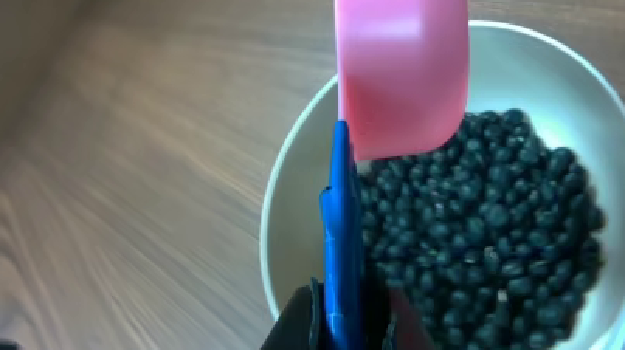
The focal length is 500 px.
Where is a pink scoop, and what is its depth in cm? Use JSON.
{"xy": [402, 30], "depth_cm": 12.1}
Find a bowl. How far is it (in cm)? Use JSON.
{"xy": [534, 76], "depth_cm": 22.7}
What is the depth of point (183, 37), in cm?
56.6
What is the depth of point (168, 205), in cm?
46.2
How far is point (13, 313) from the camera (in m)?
0.54
